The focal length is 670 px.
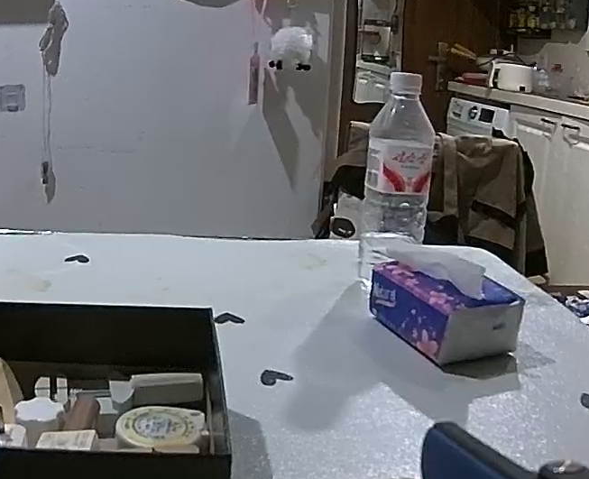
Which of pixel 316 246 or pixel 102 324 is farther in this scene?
pixel 316 246

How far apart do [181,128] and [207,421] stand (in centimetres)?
104.1

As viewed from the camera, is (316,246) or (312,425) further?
(316,246)

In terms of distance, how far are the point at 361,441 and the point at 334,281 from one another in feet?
1.030

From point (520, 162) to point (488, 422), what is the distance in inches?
40.25

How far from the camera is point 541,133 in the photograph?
2.473 m

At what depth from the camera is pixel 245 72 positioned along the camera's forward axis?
1345 mm

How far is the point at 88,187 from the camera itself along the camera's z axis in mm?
1362

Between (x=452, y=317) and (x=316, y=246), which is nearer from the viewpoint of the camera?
(x=452, y=317)

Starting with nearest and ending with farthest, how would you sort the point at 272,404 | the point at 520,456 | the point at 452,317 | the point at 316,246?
the point at 520,456 < the point at 272,404 < the point at 452,317 < the point at 316,246

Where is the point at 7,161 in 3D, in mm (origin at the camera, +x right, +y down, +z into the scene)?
(-601, -170, 1322)

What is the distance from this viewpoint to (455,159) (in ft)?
4.462

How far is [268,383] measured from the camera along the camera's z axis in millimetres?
486

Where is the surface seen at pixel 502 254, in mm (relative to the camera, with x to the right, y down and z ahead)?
(440, 30, 1369)

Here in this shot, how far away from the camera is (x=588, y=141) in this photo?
2156mm

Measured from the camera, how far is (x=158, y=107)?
4.401 ft

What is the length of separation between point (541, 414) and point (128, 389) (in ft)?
0.970

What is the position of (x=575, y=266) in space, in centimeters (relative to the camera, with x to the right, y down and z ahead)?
(99.1, 8.7, 221.3)

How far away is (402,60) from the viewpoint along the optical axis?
3463 mm

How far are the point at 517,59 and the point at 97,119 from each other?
2.669 meters

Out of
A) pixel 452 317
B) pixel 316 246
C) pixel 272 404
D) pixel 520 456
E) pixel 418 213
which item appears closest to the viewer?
pixel 520 456

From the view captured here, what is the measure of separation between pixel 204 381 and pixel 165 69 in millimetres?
1017

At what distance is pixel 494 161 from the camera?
1.360m
